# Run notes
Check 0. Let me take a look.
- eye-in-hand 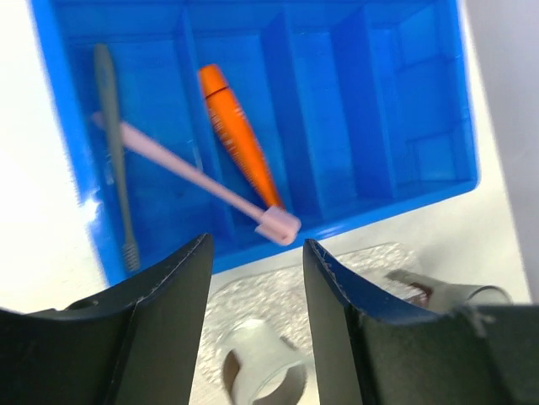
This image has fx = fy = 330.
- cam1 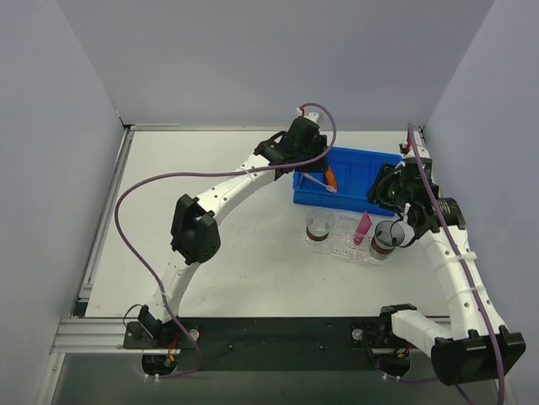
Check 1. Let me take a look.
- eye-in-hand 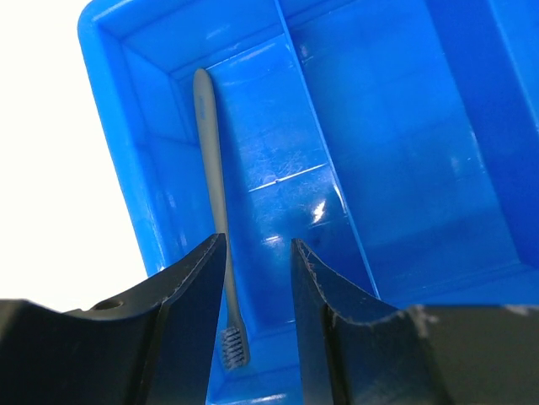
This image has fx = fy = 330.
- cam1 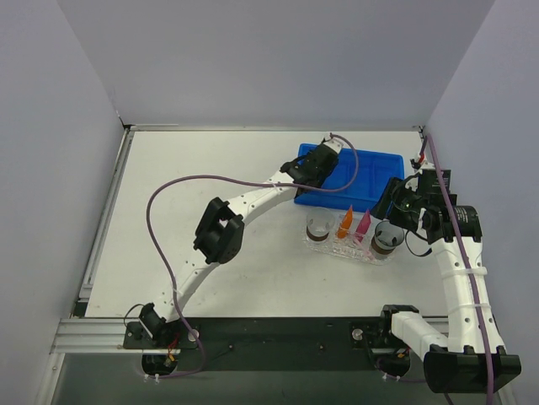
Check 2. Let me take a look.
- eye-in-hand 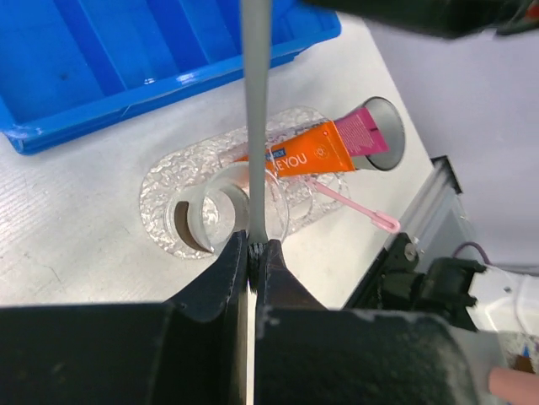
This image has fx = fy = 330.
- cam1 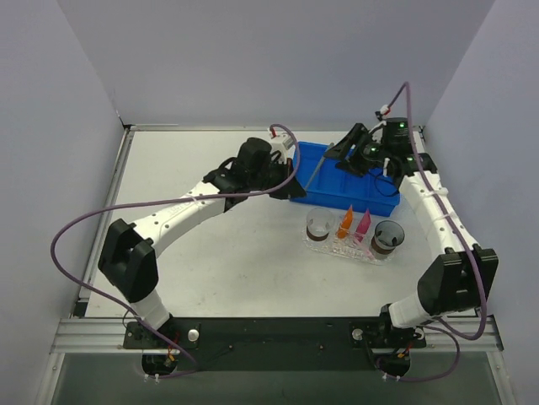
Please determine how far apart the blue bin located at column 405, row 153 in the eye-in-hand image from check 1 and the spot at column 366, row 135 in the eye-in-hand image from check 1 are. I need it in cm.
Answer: 2.5
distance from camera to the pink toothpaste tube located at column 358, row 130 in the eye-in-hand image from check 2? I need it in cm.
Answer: 29.7
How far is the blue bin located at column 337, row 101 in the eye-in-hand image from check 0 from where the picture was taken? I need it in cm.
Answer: 35.4
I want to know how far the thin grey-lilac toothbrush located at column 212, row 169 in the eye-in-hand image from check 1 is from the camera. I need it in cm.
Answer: 20.0
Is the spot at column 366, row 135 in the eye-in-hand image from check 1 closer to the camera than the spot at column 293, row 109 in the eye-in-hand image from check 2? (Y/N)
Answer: Y.
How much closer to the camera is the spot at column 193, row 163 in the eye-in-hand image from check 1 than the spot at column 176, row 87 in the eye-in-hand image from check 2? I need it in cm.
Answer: 5.8
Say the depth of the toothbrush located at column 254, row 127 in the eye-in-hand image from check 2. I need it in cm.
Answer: 12.8
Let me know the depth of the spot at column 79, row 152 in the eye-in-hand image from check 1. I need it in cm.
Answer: 25.4
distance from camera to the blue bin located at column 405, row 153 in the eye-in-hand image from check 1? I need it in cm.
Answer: 19.8
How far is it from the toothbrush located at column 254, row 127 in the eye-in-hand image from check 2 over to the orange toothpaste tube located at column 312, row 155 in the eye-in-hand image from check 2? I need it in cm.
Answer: 16.1
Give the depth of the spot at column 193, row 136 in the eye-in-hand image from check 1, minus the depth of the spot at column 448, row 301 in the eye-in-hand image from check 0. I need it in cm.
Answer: -8.9
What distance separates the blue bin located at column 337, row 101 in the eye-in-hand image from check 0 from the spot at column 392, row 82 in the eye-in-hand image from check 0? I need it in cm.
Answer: 8.4
